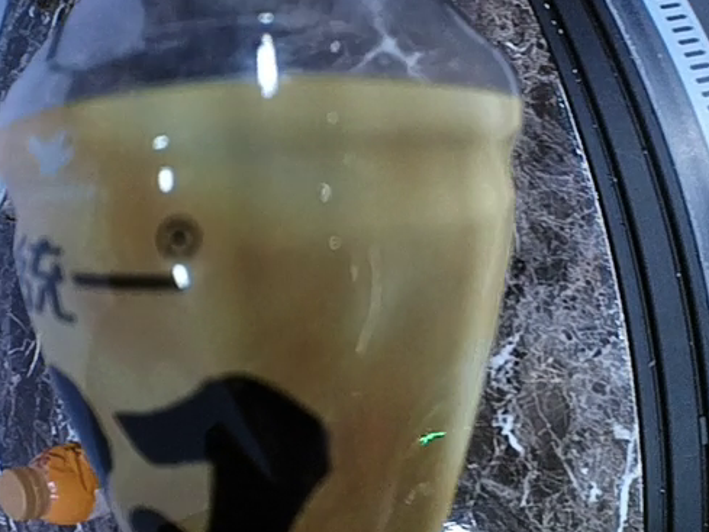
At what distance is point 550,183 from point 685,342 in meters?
0.14

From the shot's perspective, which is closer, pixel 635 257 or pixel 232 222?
pixel 232 222

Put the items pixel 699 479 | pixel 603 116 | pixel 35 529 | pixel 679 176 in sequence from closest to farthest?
pixel 699 479, pixel 679 176, pixel 603 116, pixel 35 529

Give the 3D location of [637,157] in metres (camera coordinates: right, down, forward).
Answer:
(0.188, -0.069, 0.289)

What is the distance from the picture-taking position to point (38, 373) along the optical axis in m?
0.42

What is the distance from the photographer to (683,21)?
0.936ft

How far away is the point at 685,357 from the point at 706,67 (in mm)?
201

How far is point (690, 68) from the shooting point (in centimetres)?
28.1

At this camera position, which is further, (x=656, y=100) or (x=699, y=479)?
(x=656, y=100)

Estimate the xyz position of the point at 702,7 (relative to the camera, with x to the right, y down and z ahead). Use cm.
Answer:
(27.1, -19.0, 28.1)

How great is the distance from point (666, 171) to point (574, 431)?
0.17 metres

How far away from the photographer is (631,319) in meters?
0.28

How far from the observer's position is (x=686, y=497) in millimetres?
244

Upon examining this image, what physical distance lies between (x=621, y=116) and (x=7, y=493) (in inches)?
19.70

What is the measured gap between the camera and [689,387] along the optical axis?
10.11 inches

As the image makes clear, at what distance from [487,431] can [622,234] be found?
150 millimetres

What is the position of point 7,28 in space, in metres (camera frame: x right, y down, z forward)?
(-0.539, -0.375, 0.584)

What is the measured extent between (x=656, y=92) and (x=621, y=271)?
0.13 meters

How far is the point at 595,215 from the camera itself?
0.29m

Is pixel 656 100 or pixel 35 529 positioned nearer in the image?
pixel 656 100

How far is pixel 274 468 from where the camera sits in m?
0.04

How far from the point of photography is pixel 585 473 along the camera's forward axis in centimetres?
27.0

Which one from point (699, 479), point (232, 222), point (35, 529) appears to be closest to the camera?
point (232, 222)
